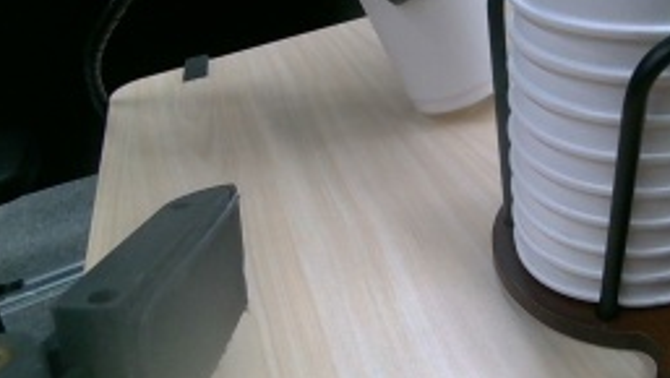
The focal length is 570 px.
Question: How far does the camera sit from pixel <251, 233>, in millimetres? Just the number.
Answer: 312

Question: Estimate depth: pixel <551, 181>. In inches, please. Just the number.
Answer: 7.5

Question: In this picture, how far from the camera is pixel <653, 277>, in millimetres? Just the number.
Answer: 191

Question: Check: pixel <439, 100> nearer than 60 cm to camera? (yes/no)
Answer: yes

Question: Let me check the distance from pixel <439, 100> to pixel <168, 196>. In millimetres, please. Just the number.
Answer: 175

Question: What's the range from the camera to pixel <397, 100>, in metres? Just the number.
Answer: 0.392

